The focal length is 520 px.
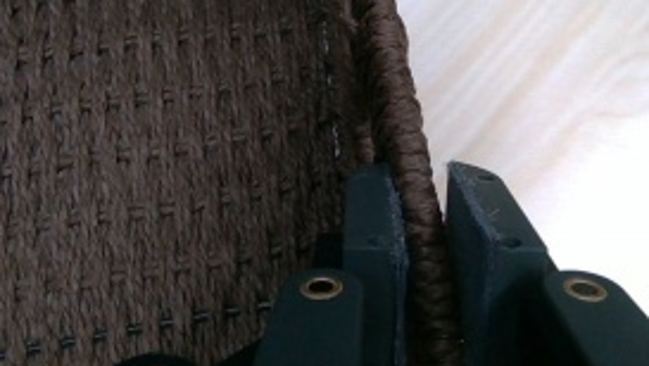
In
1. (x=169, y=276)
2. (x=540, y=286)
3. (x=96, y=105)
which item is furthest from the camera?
(x=96, y=105)

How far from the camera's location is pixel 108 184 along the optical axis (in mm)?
213

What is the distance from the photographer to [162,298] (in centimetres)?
19.9

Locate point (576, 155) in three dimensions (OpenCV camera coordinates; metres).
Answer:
(0.111, -0.012, 0.217)

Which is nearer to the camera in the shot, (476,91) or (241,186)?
(241,186)

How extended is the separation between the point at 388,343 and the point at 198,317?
0.131 meters

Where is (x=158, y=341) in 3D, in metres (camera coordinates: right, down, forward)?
(-0.059, 0.057, 0.194)

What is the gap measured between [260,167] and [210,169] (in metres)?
0.020

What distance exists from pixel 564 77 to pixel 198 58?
16.5cm

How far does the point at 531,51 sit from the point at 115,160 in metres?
0.189

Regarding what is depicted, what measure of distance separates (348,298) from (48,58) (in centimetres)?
21.3

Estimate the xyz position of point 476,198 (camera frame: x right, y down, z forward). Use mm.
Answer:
(27, 3, 90)

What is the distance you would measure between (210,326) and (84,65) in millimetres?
124

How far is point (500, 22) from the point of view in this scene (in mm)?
240

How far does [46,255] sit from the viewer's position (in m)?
0.207

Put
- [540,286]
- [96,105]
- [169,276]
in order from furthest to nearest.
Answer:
[96,105] → [169,276] → [540,286]

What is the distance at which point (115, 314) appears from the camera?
0.198 meters

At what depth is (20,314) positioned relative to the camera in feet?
0.660

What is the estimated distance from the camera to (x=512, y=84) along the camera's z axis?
0.753 feet

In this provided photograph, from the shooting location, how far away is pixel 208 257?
201 mm

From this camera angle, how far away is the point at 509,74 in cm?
23.1

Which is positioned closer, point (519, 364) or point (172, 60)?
point (519, 364)

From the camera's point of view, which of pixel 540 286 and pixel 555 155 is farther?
pixel 555 155
